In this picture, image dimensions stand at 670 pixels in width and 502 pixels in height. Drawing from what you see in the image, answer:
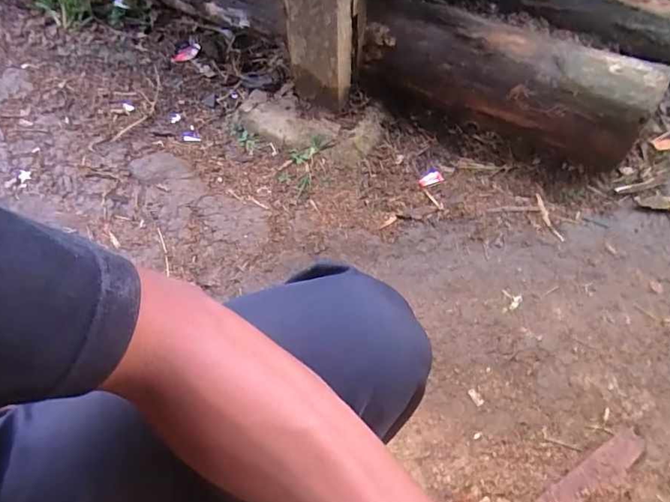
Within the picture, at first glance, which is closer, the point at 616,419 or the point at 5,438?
the point at 5,438

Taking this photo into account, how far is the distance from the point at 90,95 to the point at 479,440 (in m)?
1.005

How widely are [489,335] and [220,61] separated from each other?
33.23 inches

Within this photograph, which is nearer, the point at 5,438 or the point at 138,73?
the point at 5,438

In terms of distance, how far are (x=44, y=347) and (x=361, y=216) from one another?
0.698 meters

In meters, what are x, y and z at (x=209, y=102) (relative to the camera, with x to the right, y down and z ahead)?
(-0.273, -0.325, 1.005)

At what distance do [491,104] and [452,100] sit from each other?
91 millimetres

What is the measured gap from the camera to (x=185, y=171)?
89.9 centimetres

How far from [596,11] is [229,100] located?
748 mm

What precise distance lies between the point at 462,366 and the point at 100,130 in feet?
2.730

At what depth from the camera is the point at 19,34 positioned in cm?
109.2

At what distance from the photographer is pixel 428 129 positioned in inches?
39.28

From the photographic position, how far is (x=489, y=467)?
0.615m

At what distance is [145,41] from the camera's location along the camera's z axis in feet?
3.583

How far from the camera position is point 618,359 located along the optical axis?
70.3 cm

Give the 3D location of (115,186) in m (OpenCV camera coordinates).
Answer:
(-0.420, -0.124, 0.882)

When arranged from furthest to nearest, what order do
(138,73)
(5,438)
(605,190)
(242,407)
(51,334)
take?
(138,73) > (605,190) > (5,438) > (242,407) > (51,334)

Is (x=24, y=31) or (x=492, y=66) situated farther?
(x=24, y=31)

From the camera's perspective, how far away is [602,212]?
2.911 ft

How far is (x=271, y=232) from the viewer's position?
829mm

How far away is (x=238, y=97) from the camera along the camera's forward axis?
1.005m

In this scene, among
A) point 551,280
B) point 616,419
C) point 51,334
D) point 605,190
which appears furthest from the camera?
point 605,190

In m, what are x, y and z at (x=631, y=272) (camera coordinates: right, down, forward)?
(0.528, 0.038, 0.829)
